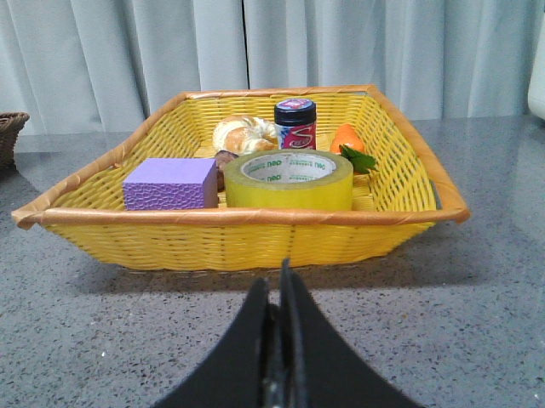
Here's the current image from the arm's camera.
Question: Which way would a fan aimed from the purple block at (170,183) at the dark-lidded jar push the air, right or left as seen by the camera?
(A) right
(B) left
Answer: A

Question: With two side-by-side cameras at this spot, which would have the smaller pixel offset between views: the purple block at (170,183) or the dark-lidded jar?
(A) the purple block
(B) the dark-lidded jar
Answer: B

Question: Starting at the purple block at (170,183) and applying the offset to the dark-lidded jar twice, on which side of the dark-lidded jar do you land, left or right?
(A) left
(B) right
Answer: B

